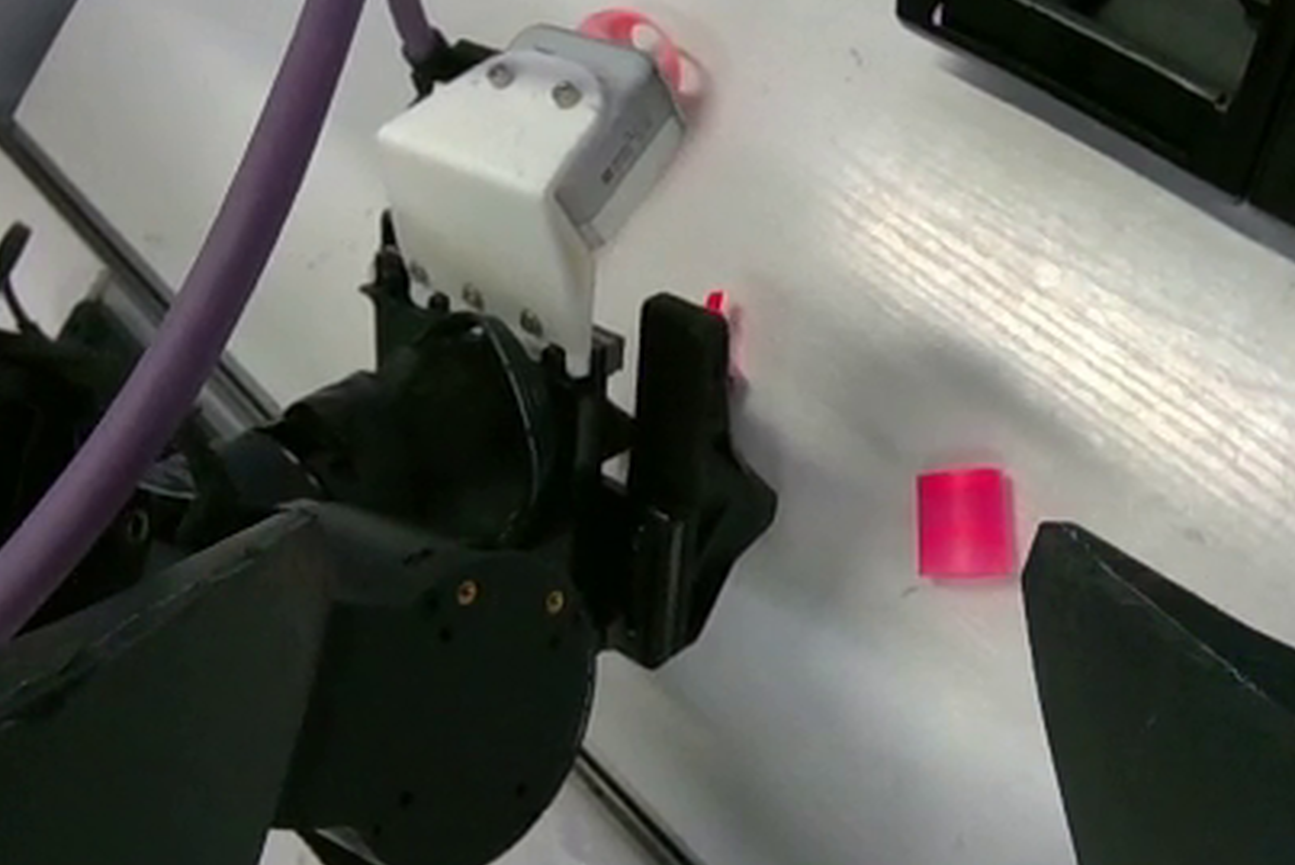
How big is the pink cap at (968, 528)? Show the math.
Physical size: about 3.0 cm
Endpoints: (968, 471), (968, 577)
Size in the image = 577 - 471 = 106 px
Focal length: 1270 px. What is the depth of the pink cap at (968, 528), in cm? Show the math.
Depth = focal length * physical size / size in the image = 1270 * 3.0 / 106 = 35.9 cm
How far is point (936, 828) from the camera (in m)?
0.36
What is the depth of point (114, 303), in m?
0.58
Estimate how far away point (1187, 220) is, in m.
0.36
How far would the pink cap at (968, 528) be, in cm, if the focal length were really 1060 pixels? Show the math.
Depth = focal length * physical size / size in the image = 1060 * 3.0 / 106 = 30.0 cm
